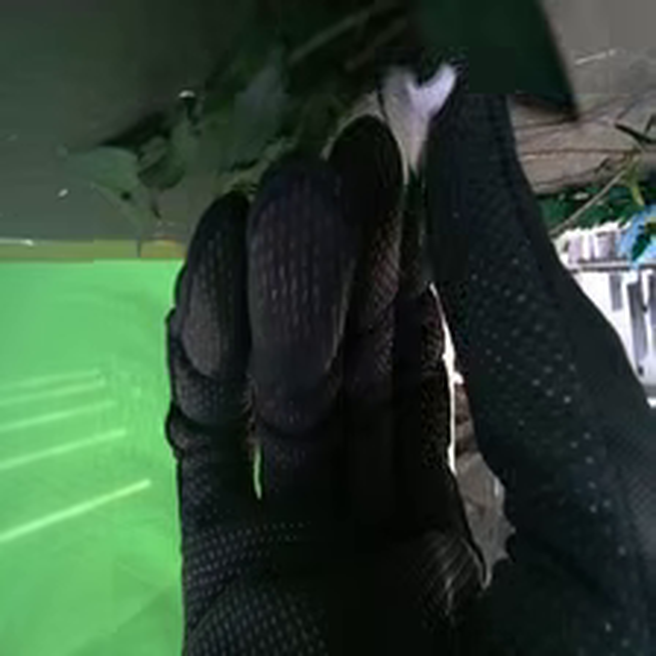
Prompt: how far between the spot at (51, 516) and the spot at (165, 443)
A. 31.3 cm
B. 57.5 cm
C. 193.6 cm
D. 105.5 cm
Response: A. 31.3 cm

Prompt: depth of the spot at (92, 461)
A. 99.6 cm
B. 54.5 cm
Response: A. 99.6 cm

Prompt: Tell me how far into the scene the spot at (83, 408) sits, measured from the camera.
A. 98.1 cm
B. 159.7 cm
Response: A. 98.1 cm

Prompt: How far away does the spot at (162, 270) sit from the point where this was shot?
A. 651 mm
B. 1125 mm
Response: B. 1125 mm

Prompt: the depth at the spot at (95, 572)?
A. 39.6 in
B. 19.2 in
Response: A. 39.6 in

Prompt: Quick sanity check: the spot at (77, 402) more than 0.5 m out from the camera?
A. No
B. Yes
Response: B. Yes

